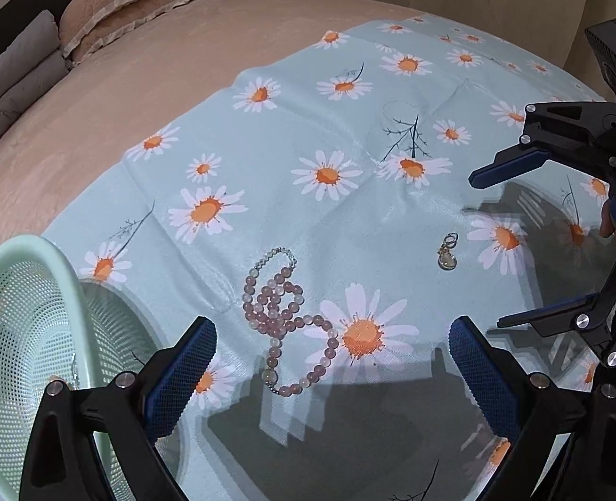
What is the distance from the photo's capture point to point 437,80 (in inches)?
11.04

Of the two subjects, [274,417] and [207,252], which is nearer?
[274,417]

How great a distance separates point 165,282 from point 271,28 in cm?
50.0

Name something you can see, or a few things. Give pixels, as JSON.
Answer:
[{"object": "pink bead necklace", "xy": [285, 313]}]

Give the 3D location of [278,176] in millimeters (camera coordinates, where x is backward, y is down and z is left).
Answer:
(-235, -61, 25)

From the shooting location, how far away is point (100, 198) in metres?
0.242

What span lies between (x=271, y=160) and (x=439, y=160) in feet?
0.489

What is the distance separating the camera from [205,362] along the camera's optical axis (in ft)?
0.349

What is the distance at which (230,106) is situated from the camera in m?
0.291

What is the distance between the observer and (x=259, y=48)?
1.235ft

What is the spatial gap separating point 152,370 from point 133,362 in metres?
0.124

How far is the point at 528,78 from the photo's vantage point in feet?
1.017

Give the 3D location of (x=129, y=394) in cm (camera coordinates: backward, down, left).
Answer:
(-6.3, 4.1, 5.1)

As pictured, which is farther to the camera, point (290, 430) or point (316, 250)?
point (316, 250)

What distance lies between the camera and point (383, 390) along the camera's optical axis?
0.147 m

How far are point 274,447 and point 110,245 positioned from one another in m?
0.205

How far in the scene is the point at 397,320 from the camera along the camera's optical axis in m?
0.167

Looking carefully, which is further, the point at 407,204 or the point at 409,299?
the point at 407,204
